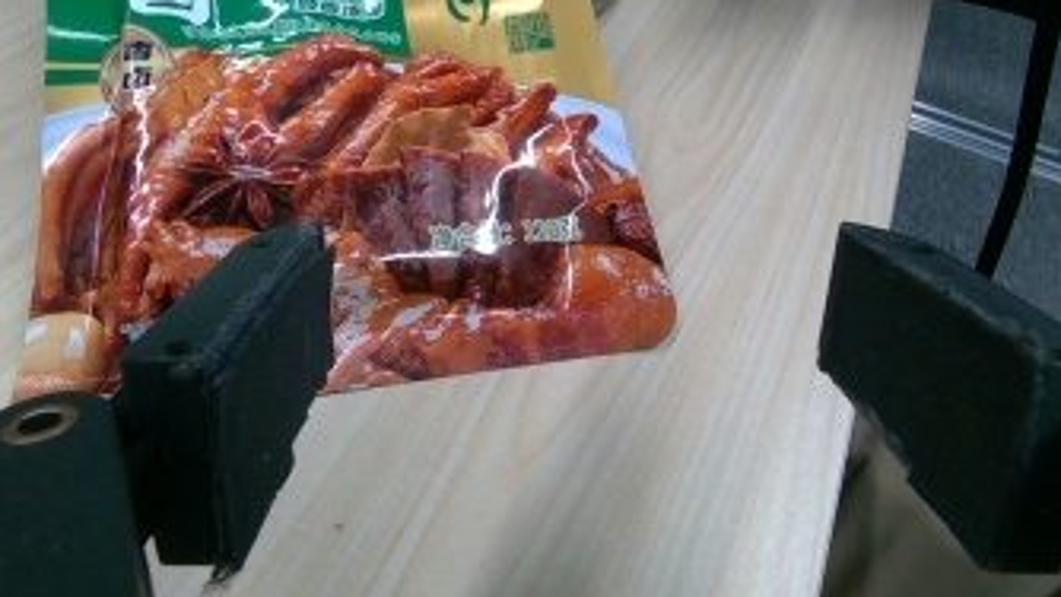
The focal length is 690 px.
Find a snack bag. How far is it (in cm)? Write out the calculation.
Location: (328, 61)
Edges: (46, 117), (617, 117)
Size in the image = 617 − 46 = 571 px
Physical size ≈ 15.7 cm
Distance = focal length × physical size / size in the image = 690 × 15.7 / 571 = 19.0 cm
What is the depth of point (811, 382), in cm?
17.9
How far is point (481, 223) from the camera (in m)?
0.186
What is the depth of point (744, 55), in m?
0.268
